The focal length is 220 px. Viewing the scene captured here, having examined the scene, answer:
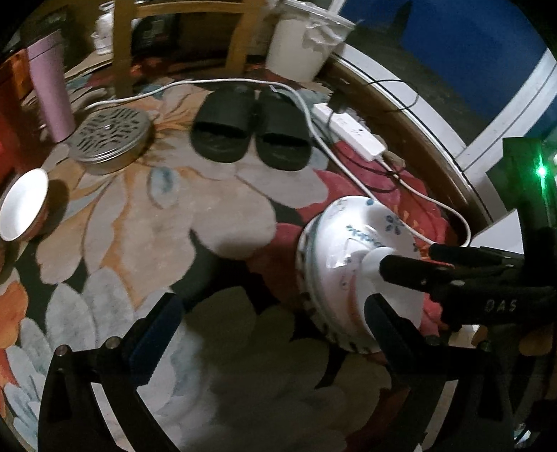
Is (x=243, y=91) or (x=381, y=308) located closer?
(x=381, y=308)

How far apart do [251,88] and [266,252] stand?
0.376 m

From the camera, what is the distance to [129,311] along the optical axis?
0.592 ft

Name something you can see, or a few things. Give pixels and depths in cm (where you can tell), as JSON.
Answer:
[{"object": "white power strip", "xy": [351, 131], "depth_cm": 43.9}, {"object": "pink tumbler", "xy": [50, 88]}, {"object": "white bin", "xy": [305, 41]}, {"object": "perforated metal tin", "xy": [109, 138], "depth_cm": 23.0}]

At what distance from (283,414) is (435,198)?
0.603m

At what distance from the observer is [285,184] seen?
0.329 metres

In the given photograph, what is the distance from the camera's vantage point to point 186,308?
20.5 cm

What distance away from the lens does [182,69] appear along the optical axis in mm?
432

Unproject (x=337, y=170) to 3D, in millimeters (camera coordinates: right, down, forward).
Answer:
(109, -103, 390)

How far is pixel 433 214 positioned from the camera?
45.3cm

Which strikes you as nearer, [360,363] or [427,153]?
[360,363]

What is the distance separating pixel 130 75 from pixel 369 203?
49.4 cm

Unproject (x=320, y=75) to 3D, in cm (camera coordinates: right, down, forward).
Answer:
(14.3, -51.5, 61.6)

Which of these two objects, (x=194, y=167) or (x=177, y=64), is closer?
(x=194, y=167)

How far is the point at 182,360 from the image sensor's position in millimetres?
177

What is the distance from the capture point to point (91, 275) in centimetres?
18.0

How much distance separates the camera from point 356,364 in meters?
0.227

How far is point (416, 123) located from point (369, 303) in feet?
1.968
